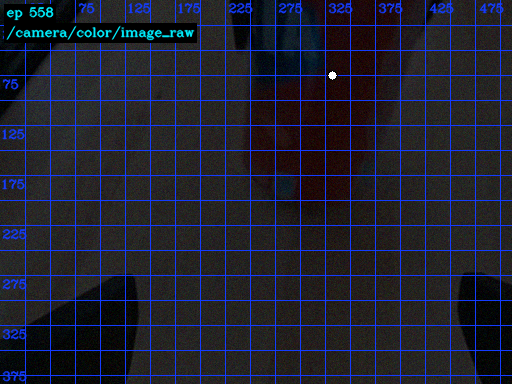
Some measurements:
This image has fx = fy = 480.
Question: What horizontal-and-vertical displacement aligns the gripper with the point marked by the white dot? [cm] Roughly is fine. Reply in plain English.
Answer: Translate 2 centimetres to the right and 4 centimetres up.

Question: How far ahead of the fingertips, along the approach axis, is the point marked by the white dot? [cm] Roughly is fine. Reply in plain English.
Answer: It's 9 centimetres.

